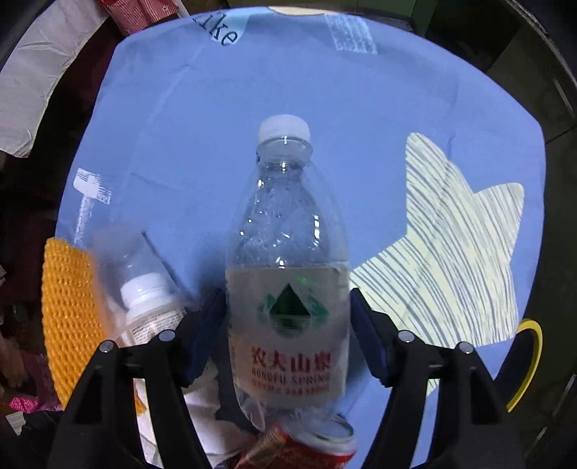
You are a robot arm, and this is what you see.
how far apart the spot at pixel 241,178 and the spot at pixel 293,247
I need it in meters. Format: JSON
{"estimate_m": 0.087}
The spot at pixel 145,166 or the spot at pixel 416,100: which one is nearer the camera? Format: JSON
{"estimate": "spot at pixel 416,100"}
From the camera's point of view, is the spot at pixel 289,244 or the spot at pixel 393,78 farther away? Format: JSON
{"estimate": "spot at pixel 393,78"}
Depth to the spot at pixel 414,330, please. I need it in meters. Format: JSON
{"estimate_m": 0.134}
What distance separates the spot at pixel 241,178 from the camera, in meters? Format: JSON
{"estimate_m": 0.156}
